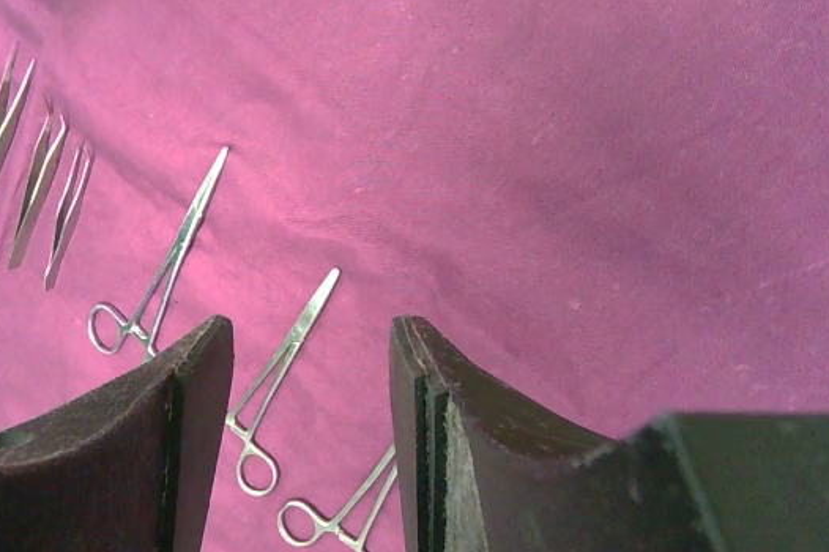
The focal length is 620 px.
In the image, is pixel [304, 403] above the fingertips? No.
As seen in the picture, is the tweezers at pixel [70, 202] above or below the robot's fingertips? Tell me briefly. In the picture, the tweezers at pixel [70, 202] is above the robot's fingertips.
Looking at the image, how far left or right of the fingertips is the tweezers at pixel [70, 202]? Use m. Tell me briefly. 0.144 meters left.
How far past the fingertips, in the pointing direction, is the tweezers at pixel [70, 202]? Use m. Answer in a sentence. The tweezers at pixel [70, 202] are 0.166 meters ahead.
